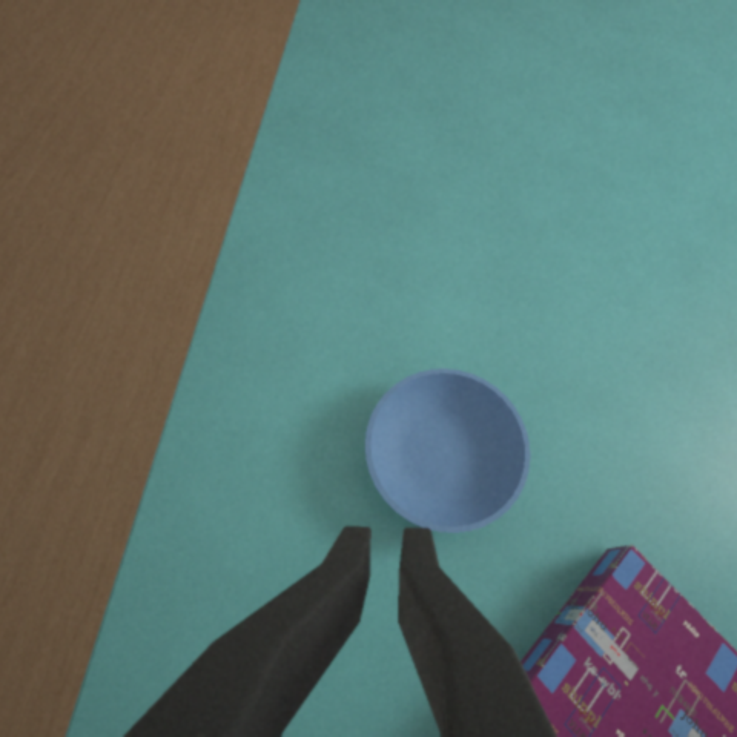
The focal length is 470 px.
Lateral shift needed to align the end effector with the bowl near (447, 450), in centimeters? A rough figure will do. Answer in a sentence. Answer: The lateral shift required before the jaws line up with the bowl near (447, 450) is 2 centimeters right.
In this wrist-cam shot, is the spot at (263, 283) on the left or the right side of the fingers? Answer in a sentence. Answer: The lateral correction needed for the spot at (263, 283) is to the left.
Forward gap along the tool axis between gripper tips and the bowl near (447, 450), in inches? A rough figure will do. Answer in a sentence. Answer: In the pointing direction, the distance still to close between the jaws and the bowl near (447, 450) is 5 inches.
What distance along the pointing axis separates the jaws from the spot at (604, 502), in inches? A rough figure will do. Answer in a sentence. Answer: Along where the gripper points, the separation between its tips and the spot at (604, 502) is 5 inches.
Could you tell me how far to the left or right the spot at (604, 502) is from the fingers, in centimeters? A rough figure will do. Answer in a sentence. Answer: The side offset from the fingertips to the spot at (604, 502) works out to 12 centimeters right.
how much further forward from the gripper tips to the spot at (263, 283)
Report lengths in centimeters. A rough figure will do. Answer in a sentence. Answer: The gripper's remaining advance to be level with the spot at (263, 283) is 18 centimeters.
